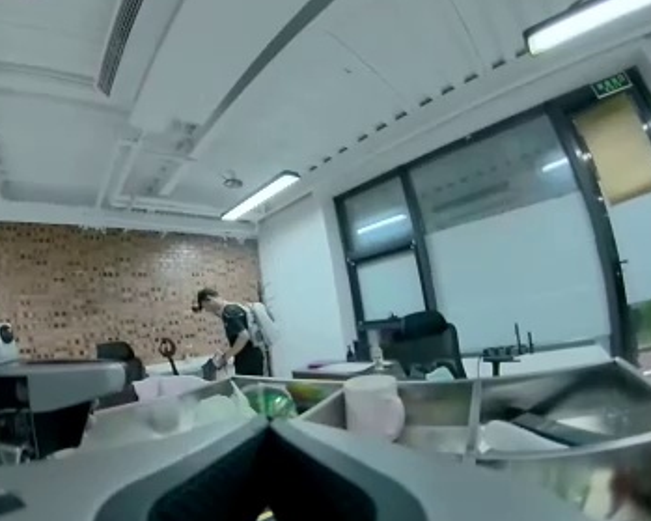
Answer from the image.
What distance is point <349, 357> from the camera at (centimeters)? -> about 244.3 cm
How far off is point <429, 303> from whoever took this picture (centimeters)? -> about 294.8 cm
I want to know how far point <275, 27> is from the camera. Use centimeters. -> about 120.0 cm
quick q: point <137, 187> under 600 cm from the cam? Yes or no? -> yes
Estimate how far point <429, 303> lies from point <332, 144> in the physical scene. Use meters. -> about 2.004 m
